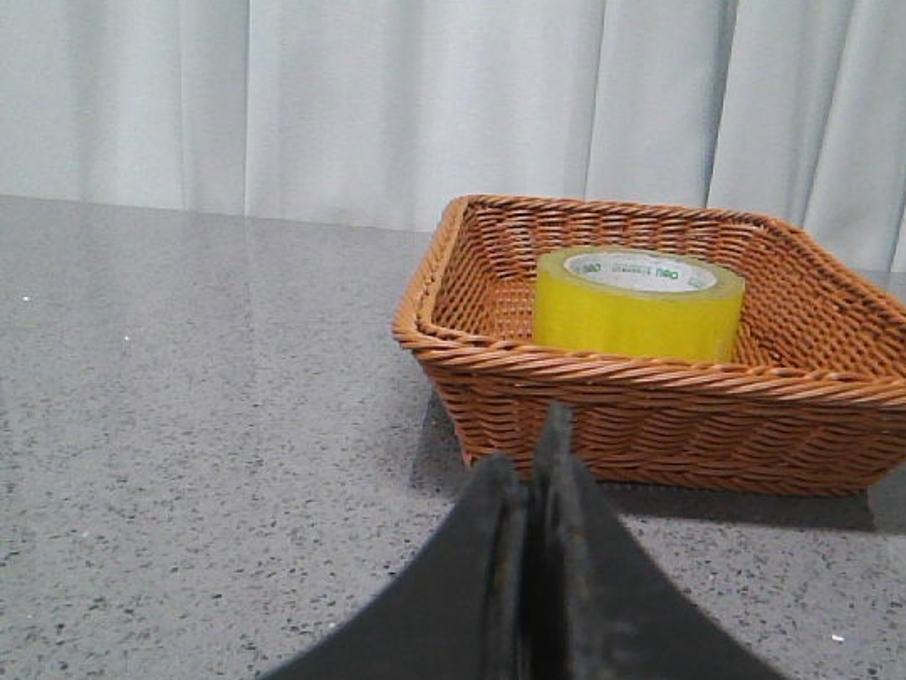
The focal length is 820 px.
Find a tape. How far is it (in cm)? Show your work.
Location: (638, 303)
Edge pixels: (536, 293), (738, 313)
Size in pixels = √((738 − 536)² + (313 − 293)²) = 203 px
Physical size ≈ 10.3 cm
Depth = focal length × physical size / size in pixels = 820 × 10.3 / 203 = 41.6 cm
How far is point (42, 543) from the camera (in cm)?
27.9
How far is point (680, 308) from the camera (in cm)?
39.5
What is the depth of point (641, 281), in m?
0.48
